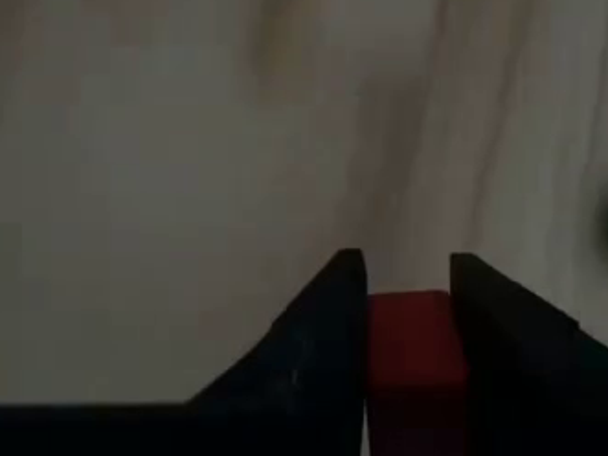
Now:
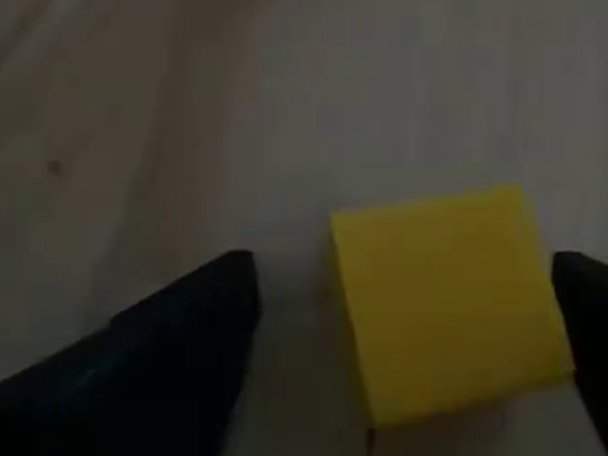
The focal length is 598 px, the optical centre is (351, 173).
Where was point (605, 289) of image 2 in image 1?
on the gripper
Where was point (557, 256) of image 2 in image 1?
on the gripper
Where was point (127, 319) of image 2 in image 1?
on the gripper
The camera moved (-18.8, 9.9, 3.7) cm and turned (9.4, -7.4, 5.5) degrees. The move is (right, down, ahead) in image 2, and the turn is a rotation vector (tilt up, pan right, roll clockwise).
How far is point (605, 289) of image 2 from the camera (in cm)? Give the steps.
In image 1: it moves with the camera, so can't triangulate
Depth ≈ 8.8 cm
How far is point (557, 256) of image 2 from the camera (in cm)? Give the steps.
In image 1: it moves with the camera, so can't triangulate
Depth ≈ 10.5 cm
